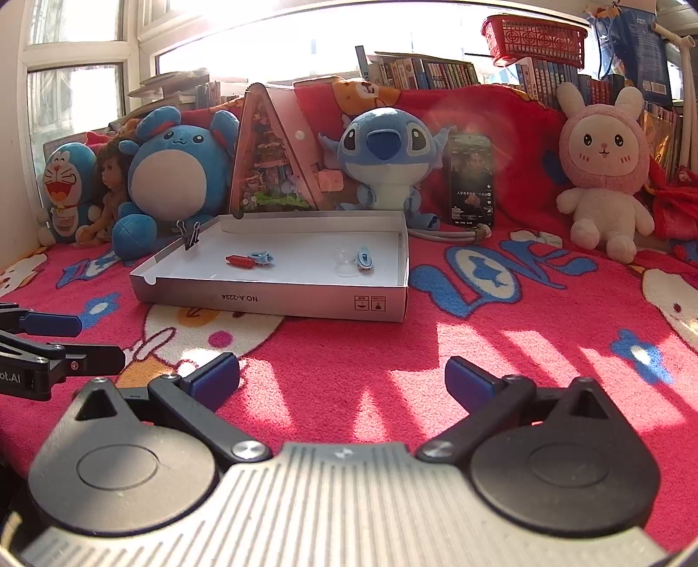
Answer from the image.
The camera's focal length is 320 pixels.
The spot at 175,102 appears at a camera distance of 535 millimeters.
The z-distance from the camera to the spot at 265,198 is 516 millimeters.
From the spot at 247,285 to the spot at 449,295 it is 194 millimeters.
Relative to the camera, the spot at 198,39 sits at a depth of 698 millimeters.
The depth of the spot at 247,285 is 286 millimeters.
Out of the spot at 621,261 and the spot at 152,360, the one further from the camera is the spot at 621,261.
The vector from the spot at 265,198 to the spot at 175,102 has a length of 321 millimeters.
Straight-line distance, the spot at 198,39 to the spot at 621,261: 1134 millimeters.
